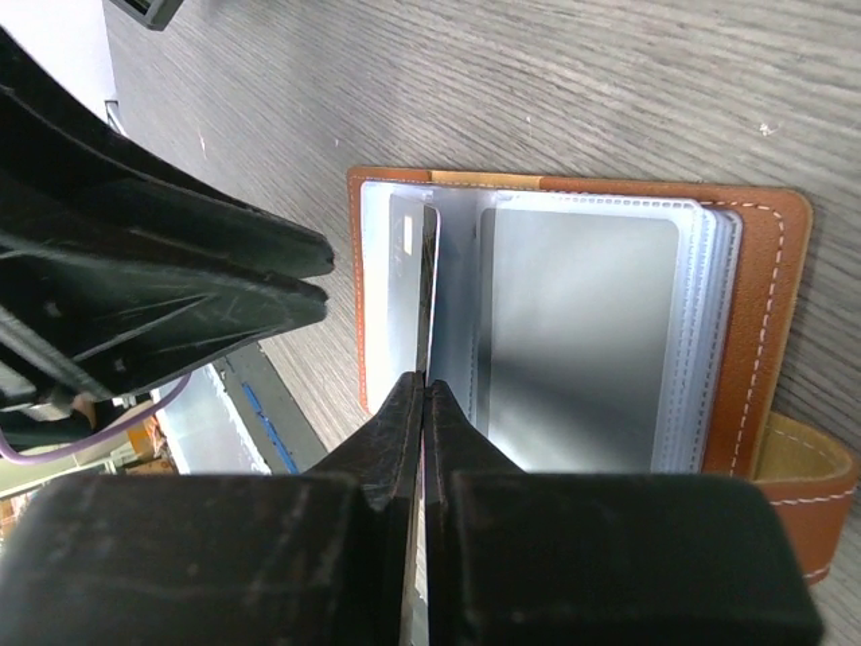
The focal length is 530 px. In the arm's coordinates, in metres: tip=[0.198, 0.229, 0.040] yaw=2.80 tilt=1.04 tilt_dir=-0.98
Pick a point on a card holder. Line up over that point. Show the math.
Card holder: pixel (748, 447)
Going straight down, the gripper lands at: (461, 373)
Offset right in the image: about 0.077 m
Offset up in the image: about 0.010 m, ignoring height (the point only appears below the landing spot because of the viewpoint)
Image right, in the arm's axes = (cos(yaw), sin(yaw)) = (cos(2.80), sin(2.80)) = (-0.942, 0.335)
Image up, in the arm's axes = (-sin(yaw), cos(yaw)) = (-0.335, -0.942)
Move = offset right * image right + offset up * image up = 0.077 * (-0.942, 0.335) + 0.010 * (-0.335, -0.942) = (-0.076, 0.016) m
Goal = tip + move = (0.198, 0.229) + (-0.076, 0.016) = (0.122, 0.245) m
Length of the move = sqrt((-0.076)^2 + 0.016^2) = 0.078 m
Lined up before moving (within 0.02 m)? 0.078 >= 0.02, so no
